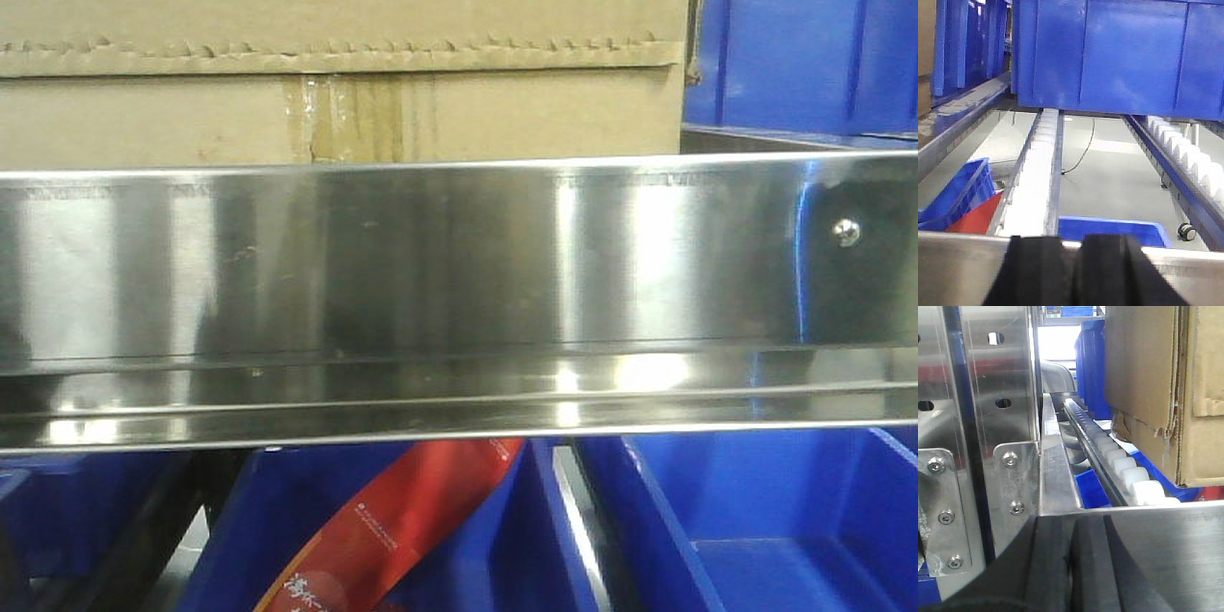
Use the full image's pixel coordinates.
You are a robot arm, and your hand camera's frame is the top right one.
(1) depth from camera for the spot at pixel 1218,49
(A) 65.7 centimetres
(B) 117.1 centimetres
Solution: A
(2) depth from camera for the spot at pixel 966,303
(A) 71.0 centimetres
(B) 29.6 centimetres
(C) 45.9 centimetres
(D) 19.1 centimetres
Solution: D
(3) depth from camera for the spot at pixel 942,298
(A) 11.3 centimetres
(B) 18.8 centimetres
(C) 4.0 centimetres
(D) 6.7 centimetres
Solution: B
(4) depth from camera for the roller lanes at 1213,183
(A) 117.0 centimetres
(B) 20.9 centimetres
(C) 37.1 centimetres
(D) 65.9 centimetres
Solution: C
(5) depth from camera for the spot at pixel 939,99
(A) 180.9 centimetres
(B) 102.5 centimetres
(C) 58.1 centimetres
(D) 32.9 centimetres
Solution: C
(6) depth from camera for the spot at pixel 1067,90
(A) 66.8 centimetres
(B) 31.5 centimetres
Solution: A
